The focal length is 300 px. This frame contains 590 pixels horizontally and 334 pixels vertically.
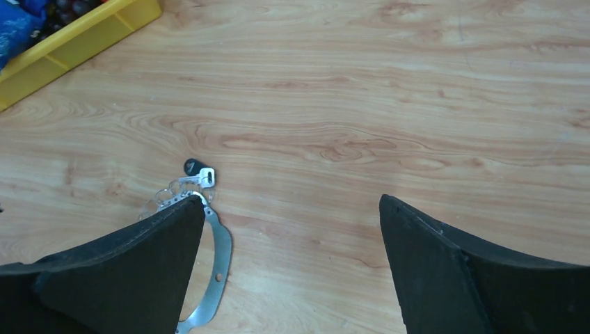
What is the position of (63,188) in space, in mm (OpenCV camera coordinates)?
(-325, 33, 420)

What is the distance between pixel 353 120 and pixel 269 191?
0.127 m

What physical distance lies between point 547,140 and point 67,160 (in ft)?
1.952

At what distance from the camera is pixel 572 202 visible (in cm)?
27.2

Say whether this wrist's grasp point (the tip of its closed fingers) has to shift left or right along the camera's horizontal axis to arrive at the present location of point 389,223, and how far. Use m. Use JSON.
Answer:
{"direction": "right", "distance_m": 0.048}

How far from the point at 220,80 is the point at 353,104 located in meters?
0.181

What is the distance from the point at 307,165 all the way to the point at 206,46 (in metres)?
0.234

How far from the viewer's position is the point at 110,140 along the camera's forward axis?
42.0 cm

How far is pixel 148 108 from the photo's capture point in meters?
0.418

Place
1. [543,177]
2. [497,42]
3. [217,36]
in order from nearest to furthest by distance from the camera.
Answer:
[543,177] → [497,42] → [217,36]

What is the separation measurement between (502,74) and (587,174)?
123 millimetres

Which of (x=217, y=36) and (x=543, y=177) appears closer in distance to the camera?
(x=543, y=177)

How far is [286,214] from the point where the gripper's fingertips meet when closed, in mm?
188

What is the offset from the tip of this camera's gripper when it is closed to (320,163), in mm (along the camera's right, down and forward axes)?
(38, -20, 189)

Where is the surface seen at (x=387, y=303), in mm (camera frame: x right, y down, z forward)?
(93, 133, 287)

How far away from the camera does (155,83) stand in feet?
1.400

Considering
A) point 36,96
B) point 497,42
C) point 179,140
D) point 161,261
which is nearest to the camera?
point 161,261

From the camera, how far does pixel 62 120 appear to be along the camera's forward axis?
453 mm

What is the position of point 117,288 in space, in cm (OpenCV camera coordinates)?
(-4.4, 3.1, 7.5)

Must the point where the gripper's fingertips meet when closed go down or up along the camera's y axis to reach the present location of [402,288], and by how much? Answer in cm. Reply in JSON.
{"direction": "down", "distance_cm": 3.0}

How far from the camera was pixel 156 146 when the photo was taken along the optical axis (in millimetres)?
399

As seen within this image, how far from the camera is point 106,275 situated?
0.071 metres

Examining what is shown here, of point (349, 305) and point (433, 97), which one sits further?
point (433, 97)

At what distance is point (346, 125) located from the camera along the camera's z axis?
0.342 meters

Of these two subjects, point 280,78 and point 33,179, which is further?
point 33,179

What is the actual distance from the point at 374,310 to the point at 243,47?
355mm

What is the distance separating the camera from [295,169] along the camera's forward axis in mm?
344
